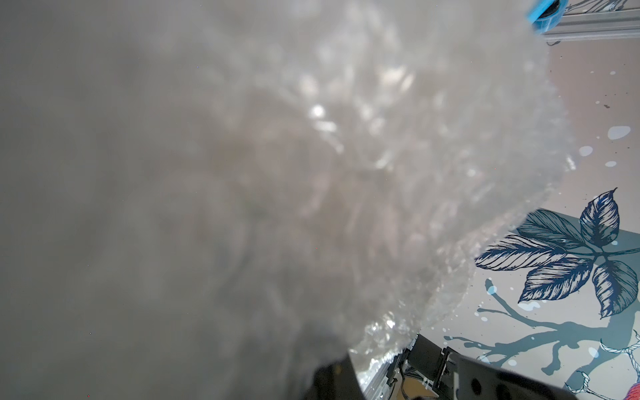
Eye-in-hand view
Prompt: How much distance separates the camera from the spot at pixel [309, 357]? [centimeters]
Response: 6.9 cm

Prompt: i need the depth for the spot at pixel [323, 350]
[centimeters]
Response: 7.2 cm

Prompt: How far do you reckon the spot at pixel [566, 306] is from the spot at pixel [531, 352]? [centimeters]
Response: 15.0 cm

Prompt: If I'm looking through this camera, how far away is the spot at pixel [507, 304]? [centimeters]
Response: 64.4 cm

